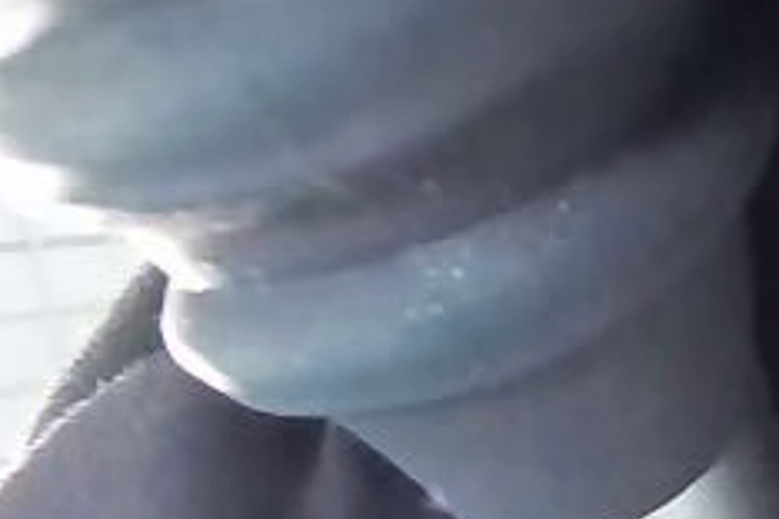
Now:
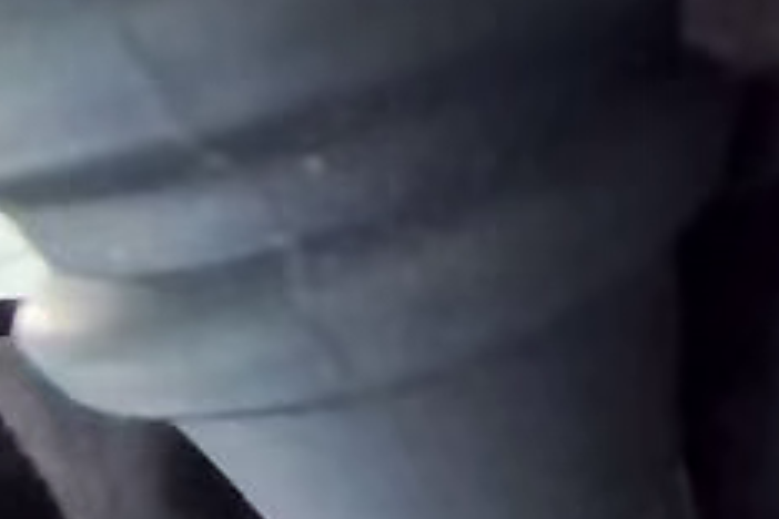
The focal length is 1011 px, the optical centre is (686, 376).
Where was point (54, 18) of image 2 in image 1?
moved
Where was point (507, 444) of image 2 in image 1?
moved
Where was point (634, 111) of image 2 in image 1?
on the gripper
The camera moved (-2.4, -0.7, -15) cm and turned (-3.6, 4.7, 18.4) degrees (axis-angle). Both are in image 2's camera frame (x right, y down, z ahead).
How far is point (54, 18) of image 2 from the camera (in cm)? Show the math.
Same point in image 1: it moved, so can't triangulate
Depth ≈ 5.6 cm
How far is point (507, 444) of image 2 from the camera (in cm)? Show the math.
Same point in image 1: it moved, so can't triangulate
Depth ≈ 6.3 cm
